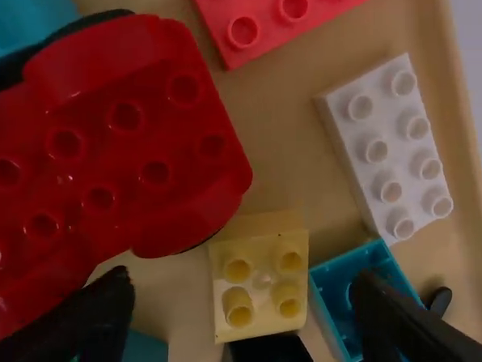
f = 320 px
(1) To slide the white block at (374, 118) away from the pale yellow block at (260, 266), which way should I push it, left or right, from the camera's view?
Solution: right
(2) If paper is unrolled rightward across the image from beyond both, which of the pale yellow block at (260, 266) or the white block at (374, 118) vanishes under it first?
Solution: the pale yellow block
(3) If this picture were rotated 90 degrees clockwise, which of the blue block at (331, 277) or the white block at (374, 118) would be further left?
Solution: the blue block
